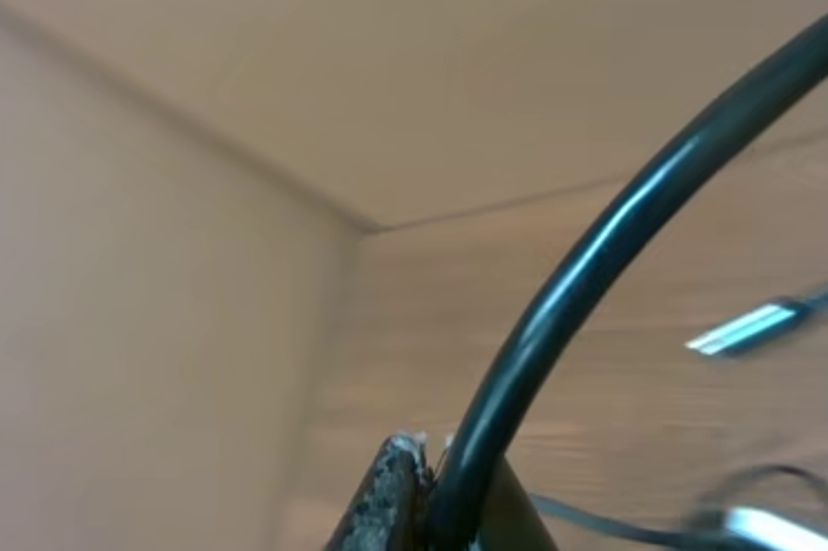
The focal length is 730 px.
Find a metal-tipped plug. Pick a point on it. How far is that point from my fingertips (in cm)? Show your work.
Where the fingertips would meet: pixel (458, 475), depth ≈ 9.5 cm
Metal-tipped plug: pixel (782, 315), depth ≈ 58.1 cm
Ahead = object depth - fingertip depth = 58.1 - 9.5 = 48.6 cm
Right of the fingertips ≈ 26.0 cm
Down from the fingertips ≈ 5.0 cm
Straight-line distance = √(ahead² + right² + down²) = √(48.6² + 26.0² + 5.0²) = 55.3 cm
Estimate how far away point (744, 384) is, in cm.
58.1
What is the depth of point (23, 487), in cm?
77.6
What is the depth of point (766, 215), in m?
0.631
